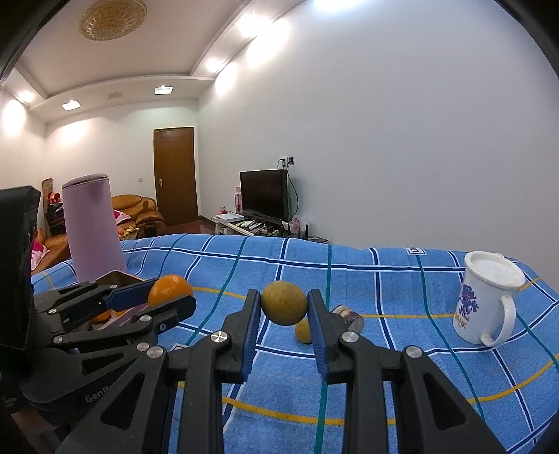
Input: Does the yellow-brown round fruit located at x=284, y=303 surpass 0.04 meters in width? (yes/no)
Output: No
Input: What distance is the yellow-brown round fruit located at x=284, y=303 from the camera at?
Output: 10.8 centimeters
